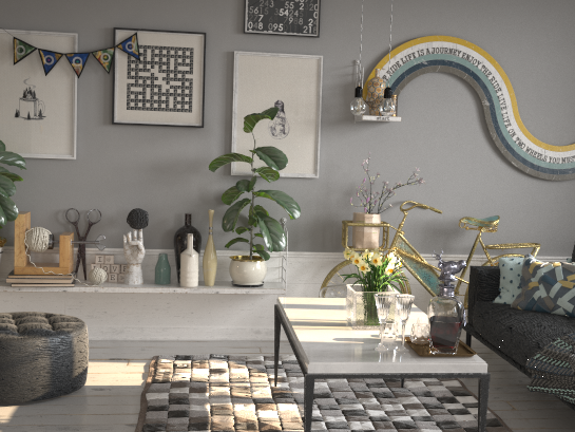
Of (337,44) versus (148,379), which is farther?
(337,44)

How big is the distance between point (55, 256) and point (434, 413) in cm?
277

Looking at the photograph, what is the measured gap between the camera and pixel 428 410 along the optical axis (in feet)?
15.2

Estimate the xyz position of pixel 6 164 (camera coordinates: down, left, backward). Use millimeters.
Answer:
(-325, 1760, -6029)

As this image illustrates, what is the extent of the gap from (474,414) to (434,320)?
1103 mm

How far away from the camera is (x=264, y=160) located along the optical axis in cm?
579

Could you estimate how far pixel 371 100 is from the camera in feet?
19.9

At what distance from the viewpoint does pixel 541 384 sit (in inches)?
168

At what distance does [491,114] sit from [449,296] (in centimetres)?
283

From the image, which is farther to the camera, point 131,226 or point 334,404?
point 131,226

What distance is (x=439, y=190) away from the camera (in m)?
6.31

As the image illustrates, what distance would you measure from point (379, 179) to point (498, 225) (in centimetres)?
90

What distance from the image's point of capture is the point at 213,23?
607 centimetres

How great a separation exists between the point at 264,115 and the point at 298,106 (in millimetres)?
437

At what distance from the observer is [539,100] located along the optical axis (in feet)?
20.7

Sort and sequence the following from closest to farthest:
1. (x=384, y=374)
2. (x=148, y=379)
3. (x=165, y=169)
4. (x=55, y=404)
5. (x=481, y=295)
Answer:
1. (x=384, y=374)
2. (x=55, y=404)
3. (x=148, y=379)
4. (x=481, y=295)
5. (x=165, y=169)

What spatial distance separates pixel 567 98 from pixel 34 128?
3.54 metres

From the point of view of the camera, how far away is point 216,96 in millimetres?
6114

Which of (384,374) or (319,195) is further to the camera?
(319,195)

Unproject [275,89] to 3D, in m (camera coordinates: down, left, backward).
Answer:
(-0.83, 0.07, -6.12)

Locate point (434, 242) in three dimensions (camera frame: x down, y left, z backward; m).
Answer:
(0.18, -1.00, -6.34)

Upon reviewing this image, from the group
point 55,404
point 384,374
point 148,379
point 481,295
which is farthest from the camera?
point 481,295

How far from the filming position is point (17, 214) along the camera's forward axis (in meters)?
5.77
